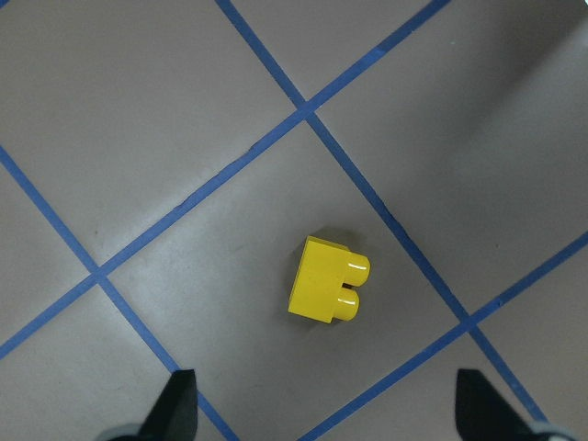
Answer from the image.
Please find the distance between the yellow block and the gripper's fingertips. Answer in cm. Approximately 19.3 centimeters
